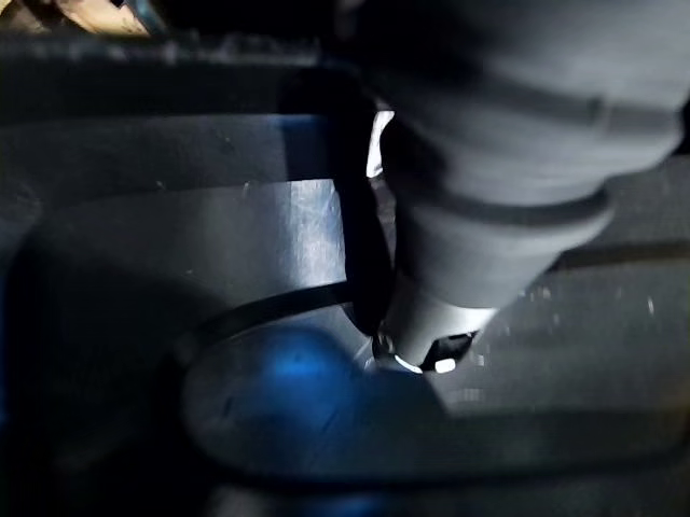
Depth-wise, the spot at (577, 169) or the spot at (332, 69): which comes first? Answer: The closer one is the spot at (577, 169).
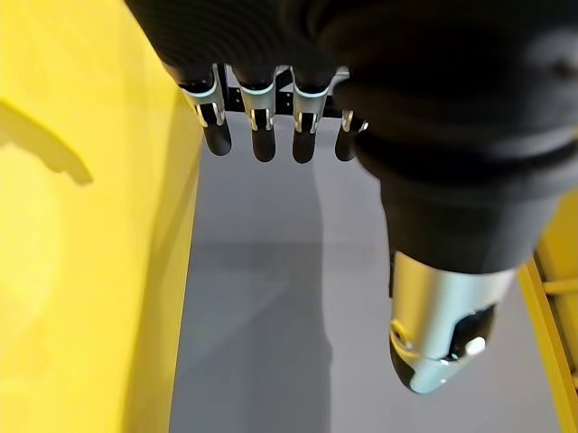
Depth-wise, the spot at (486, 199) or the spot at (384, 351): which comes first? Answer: The closer one is the spot at (486, 199).
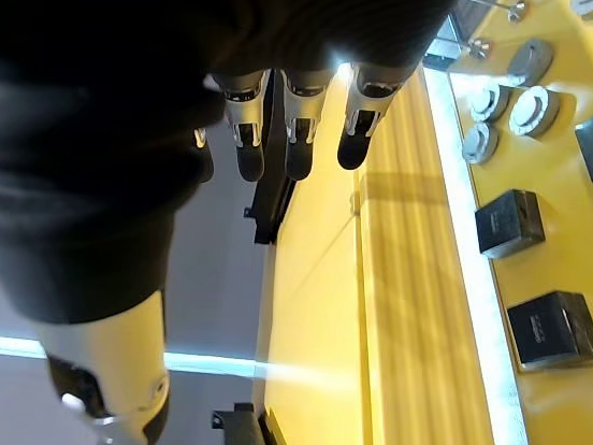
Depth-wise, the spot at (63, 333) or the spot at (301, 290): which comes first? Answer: The closer one is the spot at (63, 333).
